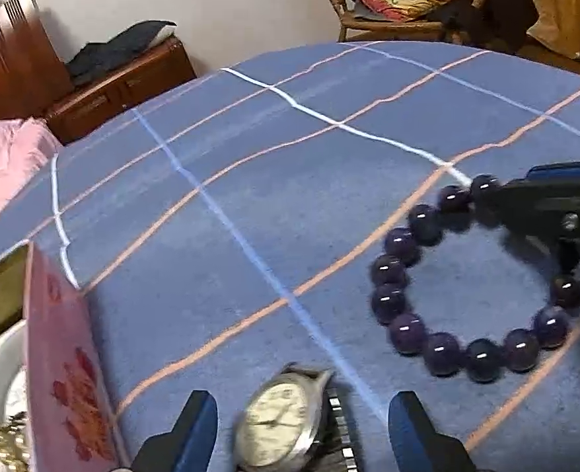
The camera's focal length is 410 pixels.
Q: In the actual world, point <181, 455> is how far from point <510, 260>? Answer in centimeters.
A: Roughly 13.4 cm.
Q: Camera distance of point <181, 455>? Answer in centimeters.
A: Roughly 8.0 cm.
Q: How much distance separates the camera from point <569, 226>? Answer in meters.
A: Roughly 0.095 m.
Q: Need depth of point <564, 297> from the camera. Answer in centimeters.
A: Roughly 11.5 cm.
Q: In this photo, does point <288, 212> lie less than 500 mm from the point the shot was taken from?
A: Yes.
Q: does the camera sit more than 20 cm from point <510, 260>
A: No.
